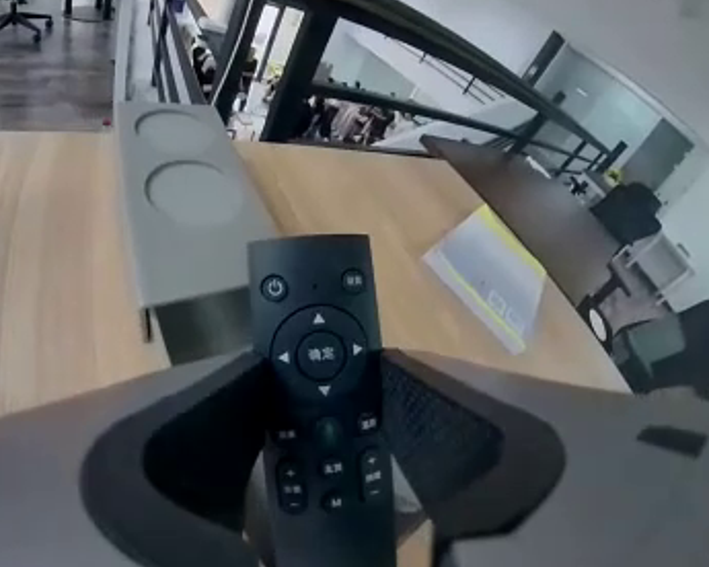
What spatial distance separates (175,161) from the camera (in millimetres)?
229

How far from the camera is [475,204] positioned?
639mm

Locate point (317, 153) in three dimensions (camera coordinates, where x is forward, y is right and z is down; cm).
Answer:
(46.9, -5.8, -21.0)

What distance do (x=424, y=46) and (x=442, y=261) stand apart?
0.565 m

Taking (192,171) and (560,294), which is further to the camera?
(560,294)

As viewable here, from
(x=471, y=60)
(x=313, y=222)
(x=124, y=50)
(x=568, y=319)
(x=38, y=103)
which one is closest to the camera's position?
(x=313, y=222)

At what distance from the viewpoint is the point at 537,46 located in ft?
14.418

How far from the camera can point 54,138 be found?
0.780ft

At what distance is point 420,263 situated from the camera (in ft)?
1.410

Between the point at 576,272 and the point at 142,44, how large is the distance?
2.794m

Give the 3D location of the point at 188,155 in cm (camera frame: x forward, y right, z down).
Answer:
(24.1, -15.2, -11.2)

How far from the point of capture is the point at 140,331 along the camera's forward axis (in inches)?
8.44

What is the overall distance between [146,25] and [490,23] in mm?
6161

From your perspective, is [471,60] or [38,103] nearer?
[471,60]

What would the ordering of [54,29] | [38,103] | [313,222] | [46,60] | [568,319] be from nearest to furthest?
[313,222], [568,319], [38,103], [46,60], [54,29]

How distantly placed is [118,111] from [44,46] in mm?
2548

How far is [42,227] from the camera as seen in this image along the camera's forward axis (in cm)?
19.9

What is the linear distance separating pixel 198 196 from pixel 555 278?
2.327 ft

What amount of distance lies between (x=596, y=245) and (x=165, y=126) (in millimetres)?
1316

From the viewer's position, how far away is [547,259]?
2.250ft

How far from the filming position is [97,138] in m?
0.271

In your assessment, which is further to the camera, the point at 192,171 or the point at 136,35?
the point at 136,35

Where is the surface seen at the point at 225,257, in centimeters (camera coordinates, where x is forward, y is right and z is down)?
(21.0, -9.2, -1.6)
